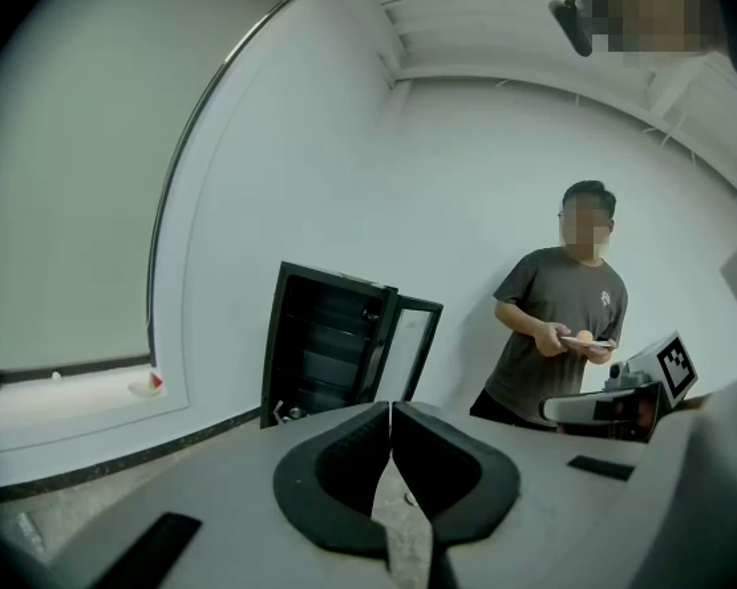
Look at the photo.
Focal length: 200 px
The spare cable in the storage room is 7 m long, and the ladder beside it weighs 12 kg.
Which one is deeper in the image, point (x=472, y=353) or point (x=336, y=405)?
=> point (x=472, y=353)
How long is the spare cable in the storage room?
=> The spare cable is 7 m long.
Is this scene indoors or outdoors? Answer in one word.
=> Indoors
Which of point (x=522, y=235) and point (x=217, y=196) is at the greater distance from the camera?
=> point (x=522, y=235)
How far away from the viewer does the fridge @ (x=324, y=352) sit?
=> 89.8 cm
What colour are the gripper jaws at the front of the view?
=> The gripper jaws are black.
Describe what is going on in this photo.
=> A wide-angle view past a pair of dark gripper jaws shows a plain room with a person standing by the wall, holding something flat with a rounded object on it. A small cabinet with shelves and a glass-panelled door stands open near the corner. Another piece of equipment with a black and white square marker is on the right.
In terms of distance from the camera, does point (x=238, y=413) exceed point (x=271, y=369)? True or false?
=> true
